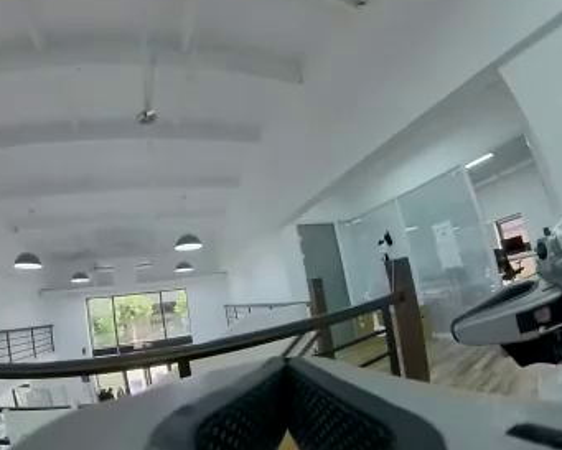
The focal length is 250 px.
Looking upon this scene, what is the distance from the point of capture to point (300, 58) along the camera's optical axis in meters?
2.806

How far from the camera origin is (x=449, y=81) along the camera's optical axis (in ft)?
4.447

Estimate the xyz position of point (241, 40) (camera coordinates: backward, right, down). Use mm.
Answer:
(-2414, -439, -2061)

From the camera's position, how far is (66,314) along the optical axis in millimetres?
5569

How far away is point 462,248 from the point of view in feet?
10.359

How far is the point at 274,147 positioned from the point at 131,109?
216.7cm

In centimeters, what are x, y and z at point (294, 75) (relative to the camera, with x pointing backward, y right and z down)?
(-287.2, 16.2, -188.6)

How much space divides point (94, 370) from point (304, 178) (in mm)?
2784

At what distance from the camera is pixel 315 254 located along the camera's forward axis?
4776 millimetres

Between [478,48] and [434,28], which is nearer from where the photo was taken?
[478,48]

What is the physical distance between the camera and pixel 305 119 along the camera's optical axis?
295.0cm

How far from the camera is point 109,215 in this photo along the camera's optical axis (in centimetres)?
529.9

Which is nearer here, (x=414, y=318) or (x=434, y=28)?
(x=434, y=28)

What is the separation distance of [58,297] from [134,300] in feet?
7.773

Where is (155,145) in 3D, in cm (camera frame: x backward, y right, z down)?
(-383.7, -209.1, -133.9)

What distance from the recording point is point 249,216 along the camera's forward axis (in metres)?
5.020

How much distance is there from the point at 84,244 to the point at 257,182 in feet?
17.089

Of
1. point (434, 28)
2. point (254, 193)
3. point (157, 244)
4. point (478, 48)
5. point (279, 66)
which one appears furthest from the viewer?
point (157, 244)

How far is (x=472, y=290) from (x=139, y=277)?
771.4 cm

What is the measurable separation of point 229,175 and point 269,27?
3.279 meters

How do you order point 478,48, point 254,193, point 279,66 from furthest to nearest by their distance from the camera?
point 254,193
point 279,66
point 478,48

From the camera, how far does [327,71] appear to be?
250.5 cm
